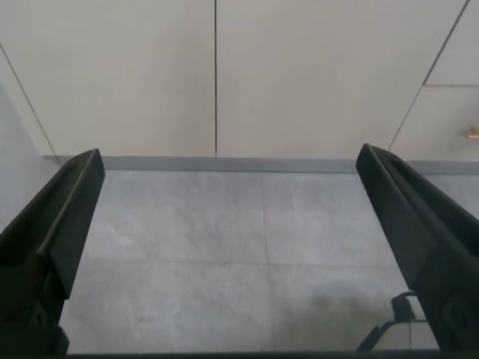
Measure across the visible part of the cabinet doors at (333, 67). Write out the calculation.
True size ~ 41.8 cm
Edge pixels: (217, 67), (429, 67)
Size in the image = 429 - 217 = 212 px
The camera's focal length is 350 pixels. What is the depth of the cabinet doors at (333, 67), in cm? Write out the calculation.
Depth = focal length * true size / size in the image = 350 * 41.8 / 212 = 69.0 cm
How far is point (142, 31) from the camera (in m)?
0.64
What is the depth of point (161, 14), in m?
0.61
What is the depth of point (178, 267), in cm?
83.3
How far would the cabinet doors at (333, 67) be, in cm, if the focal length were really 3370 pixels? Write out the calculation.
Depth = focal length * true size / size in the image = 3370 * 41.8 / 212 = 664.5 cm
